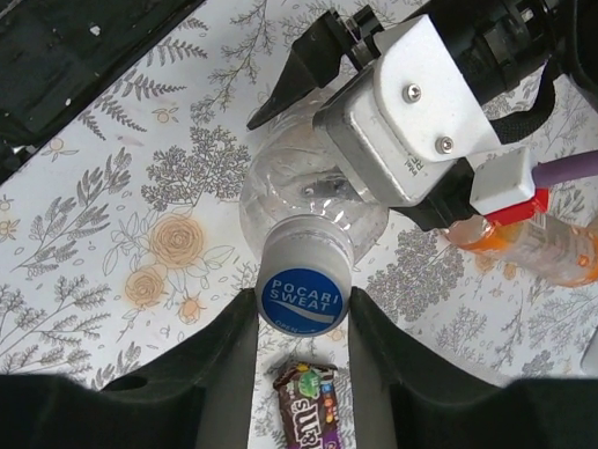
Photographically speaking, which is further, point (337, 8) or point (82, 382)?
point (337, 8)

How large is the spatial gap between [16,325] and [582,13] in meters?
0.363

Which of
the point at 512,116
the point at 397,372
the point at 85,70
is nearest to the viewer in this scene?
the point at 397,372

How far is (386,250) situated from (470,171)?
0.265 meters

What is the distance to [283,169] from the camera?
0.178 metres

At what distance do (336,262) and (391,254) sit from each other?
0.947ft

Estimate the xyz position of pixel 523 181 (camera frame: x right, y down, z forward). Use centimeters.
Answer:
(6.5, -1.3, 13.1)

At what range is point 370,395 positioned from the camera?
0.068 meters

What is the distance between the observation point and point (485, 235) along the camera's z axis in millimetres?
384

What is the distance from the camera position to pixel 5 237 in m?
0.302

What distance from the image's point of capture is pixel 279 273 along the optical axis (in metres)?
0.136

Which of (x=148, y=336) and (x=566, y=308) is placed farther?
(x=566, y=308)

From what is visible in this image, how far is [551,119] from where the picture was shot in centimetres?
48.2

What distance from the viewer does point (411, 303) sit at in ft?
1.421

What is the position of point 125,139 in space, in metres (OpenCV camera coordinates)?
(-0.122, -0.060, 0.324)

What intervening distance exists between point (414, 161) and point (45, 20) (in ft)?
0.919

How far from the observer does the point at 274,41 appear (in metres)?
0.359

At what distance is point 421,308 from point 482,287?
79 millimetres

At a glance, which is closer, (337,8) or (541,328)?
(337,8)

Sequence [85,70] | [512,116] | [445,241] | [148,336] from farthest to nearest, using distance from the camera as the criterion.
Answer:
[445,241], [148,336], [85,70], [512,116]

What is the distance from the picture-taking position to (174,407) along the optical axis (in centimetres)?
4.3

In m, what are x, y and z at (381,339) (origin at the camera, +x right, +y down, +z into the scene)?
(0.018, 0.025, 0.098)

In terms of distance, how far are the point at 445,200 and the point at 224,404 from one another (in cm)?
11.3
